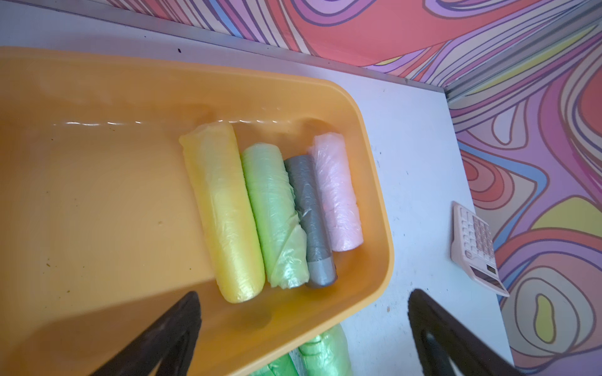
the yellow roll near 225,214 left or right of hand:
Left
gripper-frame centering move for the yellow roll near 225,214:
Left by 3 inches, down by 1 inch
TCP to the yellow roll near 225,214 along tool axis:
4 inches
